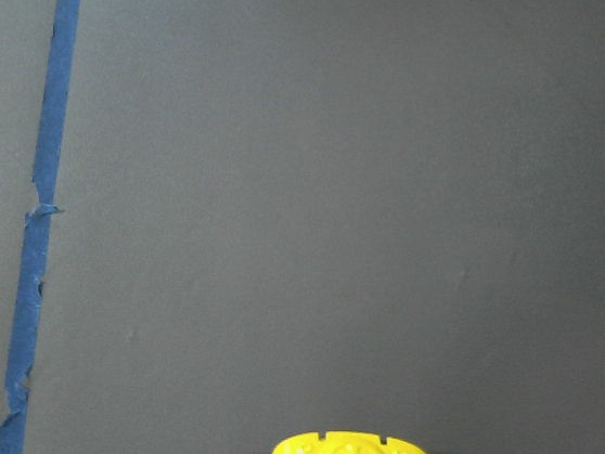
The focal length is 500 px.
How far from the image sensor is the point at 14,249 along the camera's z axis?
0.657 feet

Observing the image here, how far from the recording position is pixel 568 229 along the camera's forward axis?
0.191m

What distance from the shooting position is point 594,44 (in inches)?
8.09

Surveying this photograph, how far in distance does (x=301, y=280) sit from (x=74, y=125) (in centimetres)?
11.4

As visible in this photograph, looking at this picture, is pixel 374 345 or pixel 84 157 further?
pixel 84 157

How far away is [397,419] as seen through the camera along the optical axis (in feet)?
0.592

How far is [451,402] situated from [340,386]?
0.040 meters

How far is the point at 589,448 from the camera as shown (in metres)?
0.175

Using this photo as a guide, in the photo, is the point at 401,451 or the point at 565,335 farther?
the point at 565,335

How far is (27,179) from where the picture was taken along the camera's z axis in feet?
0.675

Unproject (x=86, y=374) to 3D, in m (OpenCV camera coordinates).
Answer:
(-0.081, 0.055, 0.189)

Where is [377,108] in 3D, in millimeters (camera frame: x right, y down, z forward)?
(31, -48, 205)

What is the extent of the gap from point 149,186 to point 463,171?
0.125 metres

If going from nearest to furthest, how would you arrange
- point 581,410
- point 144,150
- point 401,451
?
1. point 401,451
2. point 581,410
3. point 144,150

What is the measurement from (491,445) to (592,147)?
0.121 meters

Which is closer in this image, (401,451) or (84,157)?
(401,451)

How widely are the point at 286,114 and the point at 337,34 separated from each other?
0.041 m

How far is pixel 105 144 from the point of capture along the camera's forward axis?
207mm

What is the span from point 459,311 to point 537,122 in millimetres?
82

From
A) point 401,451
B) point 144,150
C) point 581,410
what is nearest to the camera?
point 401,451

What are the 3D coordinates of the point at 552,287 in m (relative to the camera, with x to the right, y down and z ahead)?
(0.094, 0.023, 0.187)

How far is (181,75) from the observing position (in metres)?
0.212

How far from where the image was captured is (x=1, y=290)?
0.647ft
